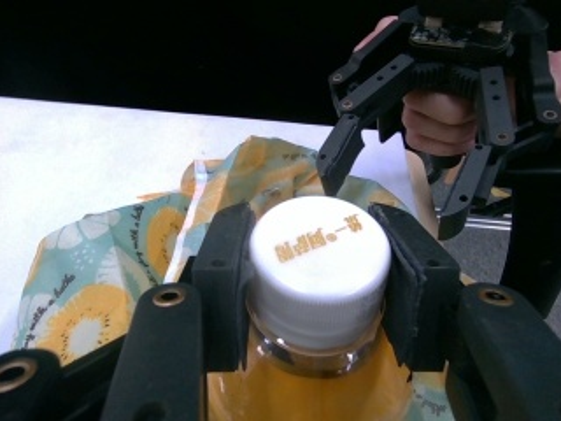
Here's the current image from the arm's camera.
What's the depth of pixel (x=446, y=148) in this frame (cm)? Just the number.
25.1
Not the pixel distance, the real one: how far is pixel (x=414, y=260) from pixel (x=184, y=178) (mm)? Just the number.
222
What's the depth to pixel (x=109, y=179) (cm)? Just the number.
35.3
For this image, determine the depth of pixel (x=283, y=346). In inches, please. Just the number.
3.0
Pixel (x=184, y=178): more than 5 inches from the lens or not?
Yes
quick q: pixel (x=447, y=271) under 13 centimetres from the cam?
Yes
